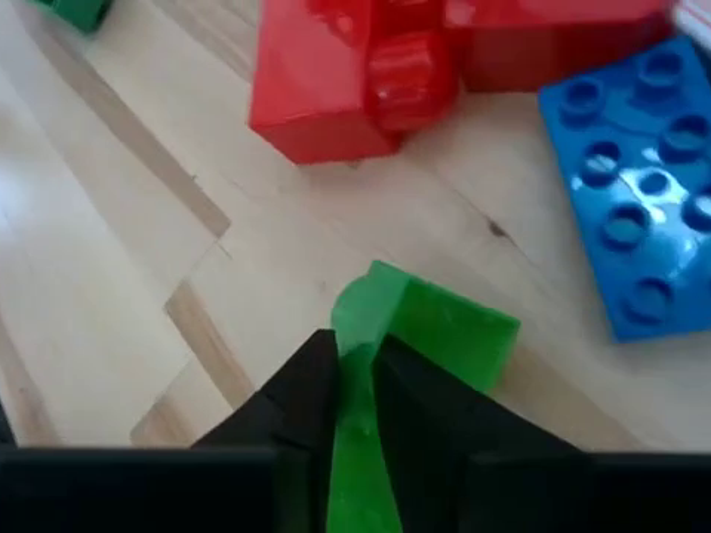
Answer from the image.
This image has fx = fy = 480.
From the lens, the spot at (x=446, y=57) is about 133 millimetres away.
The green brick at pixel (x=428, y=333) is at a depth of 103 millimetres.
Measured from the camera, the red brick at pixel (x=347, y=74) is 135 millimetres away.
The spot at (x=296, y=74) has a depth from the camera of 141 millimetres.
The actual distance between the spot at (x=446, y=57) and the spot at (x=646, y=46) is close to 46 millimetres.
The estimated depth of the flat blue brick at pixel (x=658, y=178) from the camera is 110 millimetres.
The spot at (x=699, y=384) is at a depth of 117 millimetres.
